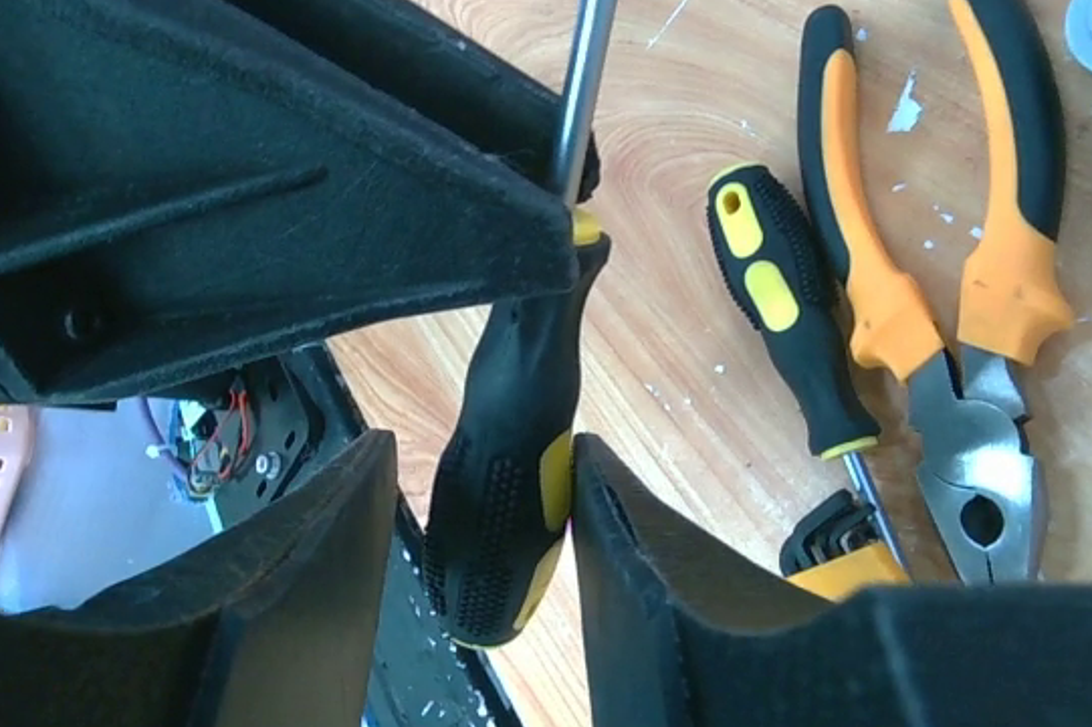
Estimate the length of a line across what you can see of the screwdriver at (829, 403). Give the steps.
Real size ≈ 10.8 cm
Edge pixels: (732, 168), (894, 558)
Size in pixels = √((894 - 732)² + (558 - 168)²) = 422 px
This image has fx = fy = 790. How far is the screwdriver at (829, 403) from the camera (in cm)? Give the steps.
Depth = focal length · real size / size in pixels = 790 · 10.8 / 422 = 20.2 cm
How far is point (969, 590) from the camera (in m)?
0.03
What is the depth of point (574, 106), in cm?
10.8
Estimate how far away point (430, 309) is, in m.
0.11
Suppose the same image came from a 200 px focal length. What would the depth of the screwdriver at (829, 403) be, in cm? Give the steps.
Depth = focal length · real size / size in pixels = 200 · 10.8 / 422 = 5.1 cm
